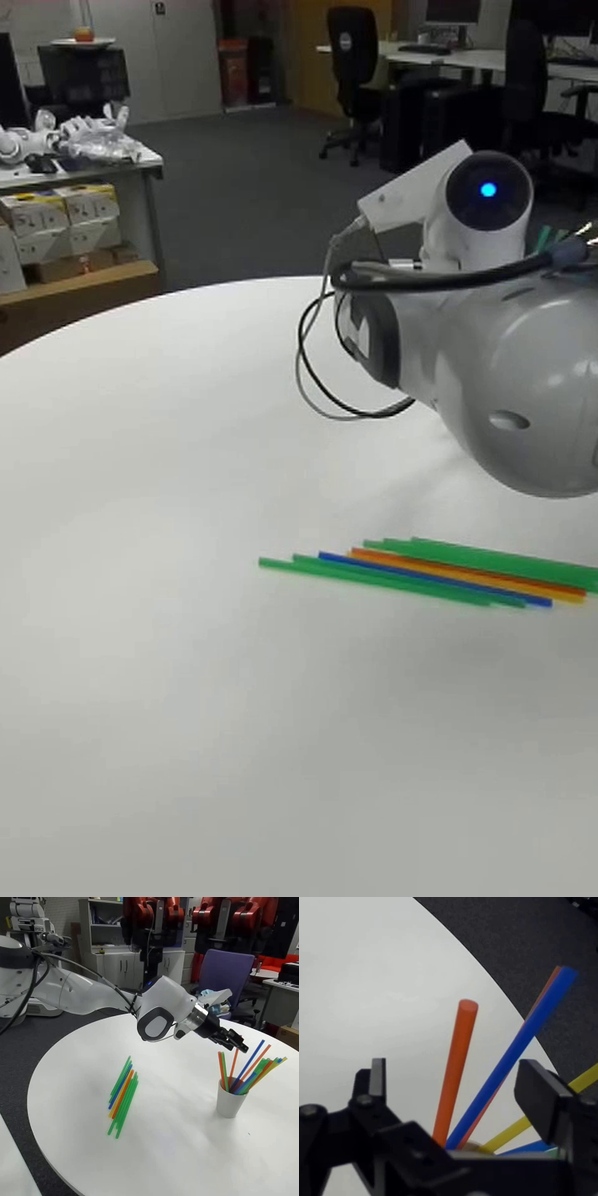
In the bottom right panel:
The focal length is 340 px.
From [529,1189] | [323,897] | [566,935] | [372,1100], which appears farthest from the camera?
[566,935]

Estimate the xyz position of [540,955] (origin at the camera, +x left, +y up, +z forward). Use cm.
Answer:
(-59.6, 60.7, 239.3)

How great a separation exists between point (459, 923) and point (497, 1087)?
1.992 metres

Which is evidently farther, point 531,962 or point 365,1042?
point 531,962

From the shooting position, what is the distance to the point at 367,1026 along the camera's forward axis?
0.387 m

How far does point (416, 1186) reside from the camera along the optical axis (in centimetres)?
7.9

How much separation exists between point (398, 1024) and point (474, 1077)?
12.0cm

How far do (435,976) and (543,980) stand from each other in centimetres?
189.0

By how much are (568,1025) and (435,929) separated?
174.9 cm

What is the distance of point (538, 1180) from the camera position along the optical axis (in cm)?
8.9

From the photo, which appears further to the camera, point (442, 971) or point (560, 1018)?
point (560, 1018)

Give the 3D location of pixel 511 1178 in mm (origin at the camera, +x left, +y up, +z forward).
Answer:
(-15, -32, 88)

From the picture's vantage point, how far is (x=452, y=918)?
2.032 m

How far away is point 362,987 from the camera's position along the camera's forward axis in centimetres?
41.0

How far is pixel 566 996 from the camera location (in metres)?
2.312

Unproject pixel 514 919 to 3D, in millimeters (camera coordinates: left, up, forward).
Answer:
(-448, 887, 2463)

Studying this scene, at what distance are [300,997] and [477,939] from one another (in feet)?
6.059

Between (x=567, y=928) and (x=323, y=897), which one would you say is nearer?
(x=323, y=897)

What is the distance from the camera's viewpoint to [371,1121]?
106mm

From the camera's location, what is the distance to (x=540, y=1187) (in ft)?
0.284

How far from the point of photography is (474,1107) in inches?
8.41

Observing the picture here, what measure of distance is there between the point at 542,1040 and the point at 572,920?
1.579 metres

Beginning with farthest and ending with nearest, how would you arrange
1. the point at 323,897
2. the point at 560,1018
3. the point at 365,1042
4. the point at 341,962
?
the point at 560,1018 > the point at 323,897 > the point at 341,962 > the point at 365,1042
